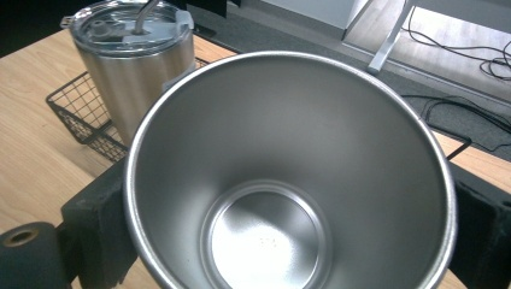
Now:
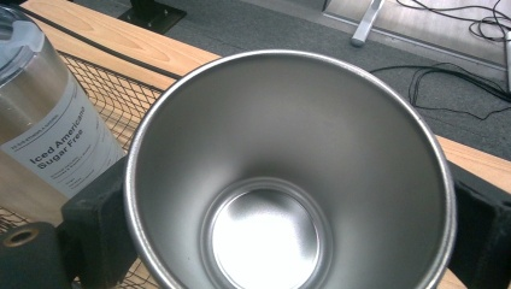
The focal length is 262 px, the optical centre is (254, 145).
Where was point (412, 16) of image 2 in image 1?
[426, 51]
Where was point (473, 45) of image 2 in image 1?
[483, 82]
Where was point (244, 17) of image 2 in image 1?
[268, 40]
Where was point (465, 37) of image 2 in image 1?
[476, 75]
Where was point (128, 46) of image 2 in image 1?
hidden
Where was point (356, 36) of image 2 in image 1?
[371, 65]
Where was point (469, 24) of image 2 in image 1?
[480, 63]
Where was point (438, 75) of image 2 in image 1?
[448, 106]
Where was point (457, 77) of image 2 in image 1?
[467, 110]
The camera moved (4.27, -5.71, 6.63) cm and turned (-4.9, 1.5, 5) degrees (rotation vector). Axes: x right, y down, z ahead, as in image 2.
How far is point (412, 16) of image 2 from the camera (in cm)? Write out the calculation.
Match in image 1: (426, 51)
Lens distortion: small
With the camera's turn undone = (426, 51) rotated by (4.9, -1.5, -5) degrees = (413, 12)
Disparity in y = 12 − 16 = -4 px, too small to triangulate
Estimated depth ≈ 153.4 cm
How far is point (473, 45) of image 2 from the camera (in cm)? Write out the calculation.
Match in image 1: (483, 82)
Lens distortion: small
With the camera's turn undone = (483, 82) rotated by (4.9, -1.5, -5) degrees = (470, 40)
Disparity in y = 40 − 45 = -5 px, too small to triangulate
Estimated depth ≈ 140.8 cm
